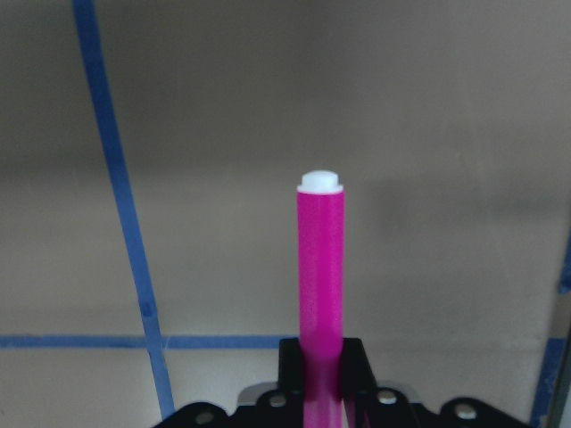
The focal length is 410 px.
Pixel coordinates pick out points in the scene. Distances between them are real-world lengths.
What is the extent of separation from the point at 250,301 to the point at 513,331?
15.4 centimetres

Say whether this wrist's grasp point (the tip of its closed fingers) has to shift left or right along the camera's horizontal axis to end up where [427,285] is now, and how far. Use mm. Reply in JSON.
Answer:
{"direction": "right", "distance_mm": 66}

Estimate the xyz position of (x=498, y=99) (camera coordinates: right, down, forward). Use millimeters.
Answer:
(100, -55, 196)

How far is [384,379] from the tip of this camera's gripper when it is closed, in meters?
0.117

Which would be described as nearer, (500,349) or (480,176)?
(480,176)

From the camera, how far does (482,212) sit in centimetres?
21.6

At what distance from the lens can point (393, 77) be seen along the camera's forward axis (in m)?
0.196

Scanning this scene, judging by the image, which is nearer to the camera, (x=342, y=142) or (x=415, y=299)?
(x=342, y=142)

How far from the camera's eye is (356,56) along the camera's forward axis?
19.4cm

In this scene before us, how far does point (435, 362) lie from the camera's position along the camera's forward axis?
0.250m

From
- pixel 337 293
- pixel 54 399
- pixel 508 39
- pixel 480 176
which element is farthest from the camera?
pixel 54 399

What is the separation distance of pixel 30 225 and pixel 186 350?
11.7 cm

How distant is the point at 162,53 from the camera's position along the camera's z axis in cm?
19.9

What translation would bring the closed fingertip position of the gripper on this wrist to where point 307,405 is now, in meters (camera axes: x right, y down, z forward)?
(-0.006, 0.008, -0.017)

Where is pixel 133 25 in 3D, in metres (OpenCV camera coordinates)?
(-0.073, -0.090, 0.195)

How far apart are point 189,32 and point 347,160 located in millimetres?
97

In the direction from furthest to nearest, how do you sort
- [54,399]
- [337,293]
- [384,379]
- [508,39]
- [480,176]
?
1. [54,399]
2. [384,379]
3. [480,176]
4. [508,39]
5. [337,293]

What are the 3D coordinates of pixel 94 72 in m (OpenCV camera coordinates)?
(-0.095, -0.071, 0.203)

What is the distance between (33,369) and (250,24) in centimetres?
25.8

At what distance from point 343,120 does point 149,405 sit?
22.5 cm

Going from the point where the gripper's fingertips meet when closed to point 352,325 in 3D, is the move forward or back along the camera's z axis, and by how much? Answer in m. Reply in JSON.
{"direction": "forward", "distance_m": 0.085}

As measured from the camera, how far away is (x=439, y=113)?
200 millimetres

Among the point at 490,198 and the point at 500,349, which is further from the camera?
the point at 500,349

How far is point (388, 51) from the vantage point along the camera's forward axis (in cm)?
19.2

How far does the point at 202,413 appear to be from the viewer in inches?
4.13

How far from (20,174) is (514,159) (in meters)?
0.259

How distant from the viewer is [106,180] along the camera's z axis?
0.223 meters
